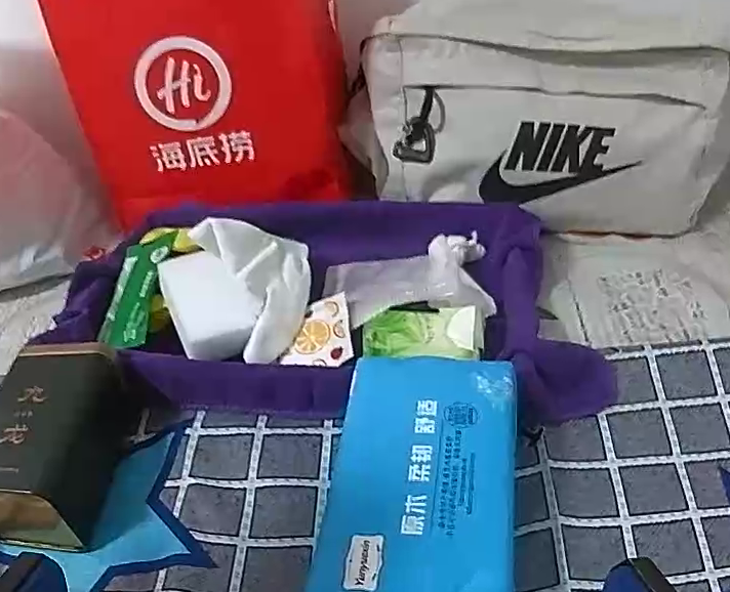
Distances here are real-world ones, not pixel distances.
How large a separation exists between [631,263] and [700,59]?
0.202 m

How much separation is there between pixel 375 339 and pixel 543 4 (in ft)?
1.160

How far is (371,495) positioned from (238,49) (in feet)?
1.214

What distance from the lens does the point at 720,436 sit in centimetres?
34.1

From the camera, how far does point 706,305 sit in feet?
1.458

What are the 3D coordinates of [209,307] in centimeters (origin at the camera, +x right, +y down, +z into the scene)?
(-10.7, 0.7, 42.7)

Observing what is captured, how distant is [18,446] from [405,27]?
429 mm

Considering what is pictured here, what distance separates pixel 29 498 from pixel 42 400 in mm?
69

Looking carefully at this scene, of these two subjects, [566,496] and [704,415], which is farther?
[704,415]

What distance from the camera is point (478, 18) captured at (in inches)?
19.63

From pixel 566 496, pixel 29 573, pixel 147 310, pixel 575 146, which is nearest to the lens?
pixel 29 573

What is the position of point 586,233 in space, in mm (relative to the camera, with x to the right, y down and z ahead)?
(199, -60, 543)

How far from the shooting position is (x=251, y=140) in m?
0.527

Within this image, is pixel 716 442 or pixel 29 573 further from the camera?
pixel 716 442

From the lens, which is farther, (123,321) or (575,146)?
(575,146)

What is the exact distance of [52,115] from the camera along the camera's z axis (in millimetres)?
646

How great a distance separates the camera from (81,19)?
466 millimetres

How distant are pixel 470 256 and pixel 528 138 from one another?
0.362ft

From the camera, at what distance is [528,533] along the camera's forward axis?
0.309 meters

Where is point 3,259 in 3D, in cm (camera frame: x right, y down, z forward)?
(-33.8, -4.3, 52.5)

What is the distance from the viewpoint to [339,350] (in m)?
0.410

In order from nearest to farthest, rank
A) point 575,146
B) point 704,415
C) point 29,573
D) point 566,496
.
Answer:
point 29,573, point 566,496, point 704,415, point 575,146

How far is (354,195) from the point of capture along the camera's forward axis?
0.590 m
